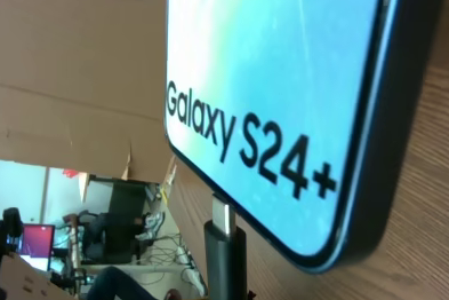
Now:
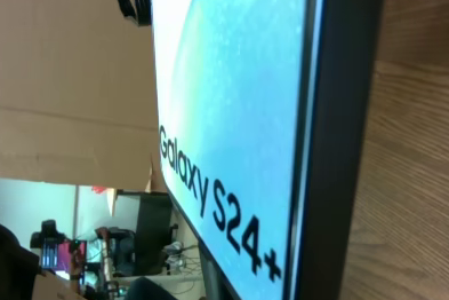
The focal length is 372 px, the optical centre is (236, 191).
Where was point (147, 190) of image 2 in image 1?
[124, 177]
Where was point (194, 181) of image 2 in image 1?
moved
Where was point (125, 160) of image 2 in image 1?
[102, 145]
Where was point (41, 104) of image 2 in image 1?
[15, 78]
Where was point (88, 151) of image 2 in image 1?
[64, 132]
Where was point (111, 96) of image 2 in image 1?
[92, 76]
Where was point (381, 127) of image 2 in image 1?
hidden
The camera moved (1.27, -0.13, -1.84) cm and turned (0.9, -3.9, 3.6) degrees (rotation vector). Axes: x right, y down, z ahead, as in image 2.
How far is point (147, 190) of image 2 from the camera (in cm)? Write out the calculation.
Same point in image 1: (124, 177)
Lens distortion: small
Corrected for the turn = (124, 177) rotated by (-0.9, 3.9, -3.6) degrees = (151, 189)
Shift in x = 151 - 147 = 4 px, too small to triangulate
Depth ≈ 86.3 cm
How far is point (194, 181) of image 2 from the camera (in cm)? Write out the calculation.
Same point in image 1: it moved, so can't triangulate
Depth ≈ 7.4 cm
